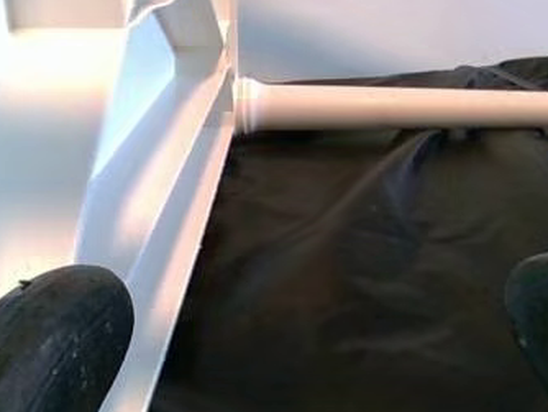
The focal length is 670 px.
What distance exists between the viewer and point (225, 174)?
18.84 inches

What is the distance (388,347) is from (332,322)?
0.101 feet

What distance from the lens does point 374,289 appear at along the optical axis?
334mm

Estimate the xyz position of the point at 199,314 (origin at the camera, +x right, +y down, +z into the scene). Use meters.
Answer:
(-0.036, 0.052, 0.315)

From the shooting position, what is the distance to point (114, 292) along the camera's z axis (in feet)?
0.30

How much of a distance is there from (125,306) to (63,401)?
0.03 meters

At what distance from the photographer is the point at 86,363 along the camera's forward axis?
0.08m

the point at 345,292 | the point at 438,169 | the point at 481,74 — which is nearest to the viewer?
the point at 345,292

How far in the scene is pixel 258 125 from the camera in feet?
1.78

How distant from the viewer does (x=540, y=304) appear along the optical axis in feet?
0.30

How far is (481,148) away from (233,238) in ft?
0.77

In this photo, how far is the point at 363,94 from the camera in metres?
0.54

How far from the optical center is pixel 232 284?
13.41 inches

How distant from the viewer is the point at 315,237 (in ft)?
1.27

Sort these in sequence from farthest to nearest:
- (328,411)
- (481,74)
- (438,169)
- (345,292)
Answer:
(481,74) > (438,169) > (345,292) > (328,411)

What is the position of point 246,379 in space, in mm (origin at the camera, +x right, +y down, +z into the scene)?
(-11, 71, 269)

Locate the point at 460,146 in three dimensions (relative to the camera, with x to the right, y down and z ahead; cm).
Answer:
(14.7, -4.7, 52.2)

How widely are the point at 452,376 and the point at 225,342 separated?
9.8 centimetres

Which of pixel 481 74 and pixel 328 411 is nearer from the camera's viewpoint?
pixel 328 411

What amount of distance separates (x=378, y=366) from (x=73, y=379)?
8.46 inches

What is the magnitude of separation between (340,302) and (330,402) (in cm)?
7.5

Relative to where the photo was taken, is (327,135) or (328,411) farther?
(327,135)
